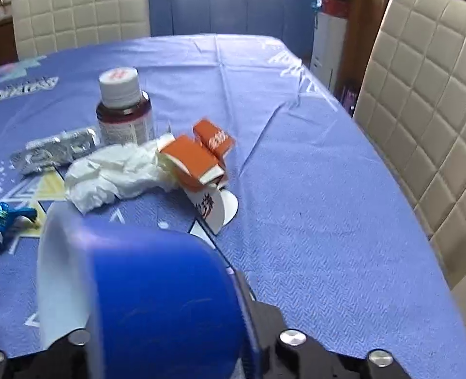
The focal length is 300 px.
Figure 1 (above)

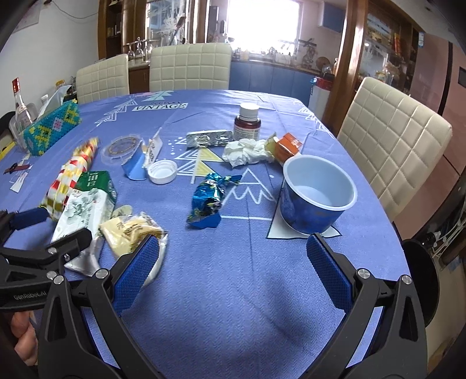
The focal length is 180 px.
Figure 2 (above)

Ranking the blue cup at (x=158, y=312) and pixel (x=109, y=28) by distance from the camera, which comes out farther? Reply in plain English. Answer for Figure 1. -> That would be pixel (x=109, y=28).
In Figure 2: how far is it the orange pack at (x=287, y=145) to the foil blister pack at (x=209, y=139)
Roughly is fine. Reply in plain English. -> It's about 12 centimeters.
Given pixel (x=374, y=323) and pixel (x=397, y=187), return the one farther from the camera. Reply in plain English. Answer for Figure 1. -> It would be pixel (x=397, y=187).
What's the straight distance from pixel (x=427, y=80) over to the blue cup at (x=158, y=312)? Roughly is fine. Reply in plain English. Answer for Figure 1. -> ~49 centimeters
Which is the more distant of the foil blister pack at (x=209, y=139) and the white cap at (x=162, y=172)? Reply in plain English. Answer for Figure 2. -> The foil blister pack, it's more distant.
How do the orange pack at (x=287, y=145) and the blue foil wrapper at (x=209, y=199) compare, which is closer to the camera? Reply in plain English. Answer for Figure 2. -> The blue foil wrapper, by the look of it.
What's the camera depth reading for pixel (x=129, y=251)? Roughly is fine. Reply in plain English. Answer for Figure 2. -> Estimated at 13 centimeters.
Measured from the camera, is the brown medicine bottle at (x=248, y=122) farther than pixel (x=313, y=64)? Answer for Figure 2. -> No.
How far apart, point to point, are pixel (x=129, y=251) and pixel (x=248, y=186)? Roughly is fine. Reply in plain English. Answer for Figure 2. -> I get 16 centimeters.
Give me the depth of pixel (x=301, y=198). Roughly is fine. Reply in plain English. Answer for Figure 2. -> That's 15 centimeters.
